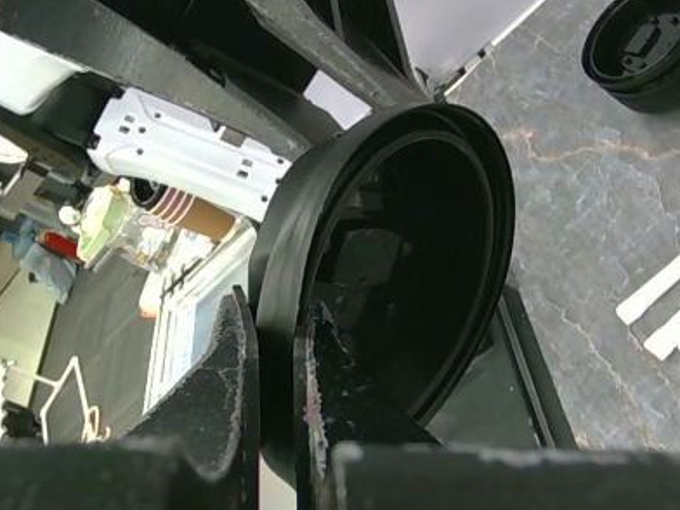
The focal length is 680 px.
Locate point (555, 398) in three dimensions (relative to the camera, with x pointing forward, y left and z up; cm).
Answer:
(49.1, -15.0, -9.9)

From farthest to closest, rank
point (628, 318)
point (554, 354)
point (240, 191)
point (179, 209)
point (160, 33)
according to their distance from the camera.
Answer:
point (179, 209)
point (240, 191)
point (554, 354)
point (628, 318)
point (160, 33)

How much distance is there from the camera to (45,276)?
478.9cm

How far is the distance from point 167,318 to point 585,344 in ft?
2.448

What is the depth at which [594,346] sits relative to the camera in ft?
1.590

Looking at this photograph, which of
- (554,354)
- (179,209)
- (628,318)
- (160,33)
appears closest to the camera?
(160,33)

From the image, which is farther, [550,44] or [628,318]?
[550,44]

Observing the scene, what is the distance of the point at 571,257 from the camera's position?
531 mm

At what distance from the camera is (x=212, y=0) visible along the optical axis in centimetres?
20.2

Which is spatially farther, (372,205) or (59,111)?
(59,111)

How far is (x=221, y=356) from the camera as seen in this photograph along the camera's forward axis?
0.347 feet

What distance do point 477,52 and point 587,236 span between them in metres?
0.340

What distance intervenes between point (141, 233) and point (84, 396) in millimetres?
2929

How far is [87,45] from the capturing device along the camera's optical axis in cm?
18.0

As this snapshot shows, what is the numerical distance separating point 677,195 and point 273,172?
29.7 cm

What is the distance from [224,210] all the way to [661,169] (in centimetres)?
65.6

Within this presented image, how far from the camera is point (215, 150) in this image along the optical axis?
0.544m

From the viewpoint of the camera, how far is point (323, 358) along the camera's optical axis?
105 millimetres

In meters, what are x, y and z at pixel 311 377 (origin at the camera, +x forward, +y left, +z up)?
(0.098, 0.004, -0.017)

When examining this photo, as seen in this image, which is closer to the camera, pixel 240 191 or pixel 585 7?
pixel 240 191

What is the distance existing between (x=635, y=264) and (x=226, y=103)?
39.1cm

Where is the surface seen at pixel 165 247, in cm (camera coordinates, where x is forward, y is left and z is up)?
(112.9, 29.5, 1.4)

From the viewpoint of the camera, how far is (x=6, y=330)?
5174mm
